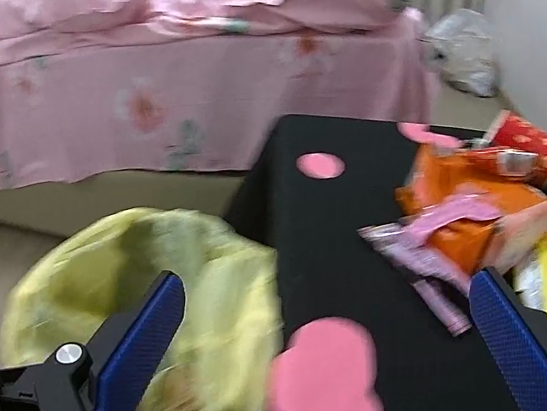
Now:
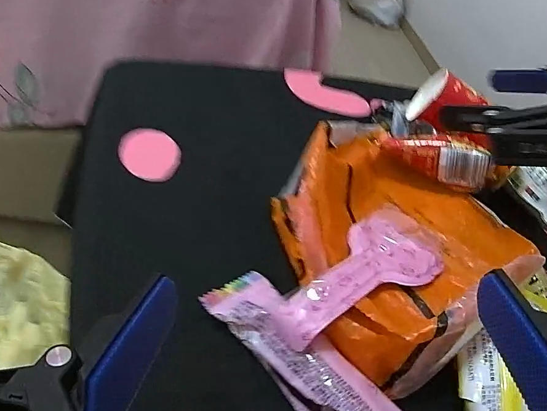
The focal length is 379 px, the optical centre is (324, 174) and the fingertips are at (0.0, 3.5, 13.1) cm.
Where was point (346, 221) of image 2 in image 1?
[443, 193]
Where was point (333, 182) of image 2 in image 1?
[435, 174]
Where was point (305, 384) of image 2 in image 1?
[418, 264]
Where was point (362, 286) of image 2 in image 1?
[452, 217]
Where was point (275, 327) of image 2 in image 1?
[402, 238]
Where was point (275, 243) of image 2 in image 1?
[398, 211]
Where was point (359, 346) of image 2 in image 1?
[450, 244]
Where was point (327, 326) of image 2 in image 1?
[431, 233]
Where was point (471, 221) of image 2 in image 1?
[521, 195]
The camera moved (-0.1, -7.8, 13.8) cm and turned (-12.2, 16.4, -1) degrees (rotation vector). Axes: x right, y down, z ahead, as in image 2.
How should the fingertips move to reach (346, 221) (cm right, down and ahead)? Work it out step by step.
In image 1: (443, 193)
Lens distortion: small
Corrected for the turn = (443, 193) rotated by (12.2, -16.4, 1) degrees = (331, 113)
Disparity in y = 113 − 221 = -108 px
Pixels from centre = 113 − 174 = -61 px
Depth = (focal length × move down − pixels from centre × move ahead) / disparity = (379 × (-7.8) − (-61) × 13.8) / (-108) = (-2956.2 − (-841.8)) / (-108) = -2114.4 / (-108) = 19.6 cm
Right of the camera = (x − centre x) × depth / focal length = (346 − 324) × 19.6 / 379 = 1.1 cm
Down from the camera = (y − centre y) × depth / focal length = (221 − 174) × 19.6 / 379 = 2.4 cm
Offset = (right, down, depth) − fingertips = (1.1, 2.4, 19.6) − (0.0, 3.5, 13.1) = (1.1, -1.1, 6.5) cm
Between the fingers? no
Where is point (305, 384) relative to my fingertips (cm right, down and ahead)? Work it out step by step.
In image 1: (418, 264)
Lens distortion: too large to triangulate
Depth ≈ 13.8 cm
Right of the camera ≈ -0.8 cm
Down from the camera ≈ 8.6 cm
Offset = (right, down, depth) − fingertips = (-0.8, 8.6, 13.8) − (0.0, 3.5, 13.1) = (-0.8, 5.1, 0.7) cm
Between the fingers? no
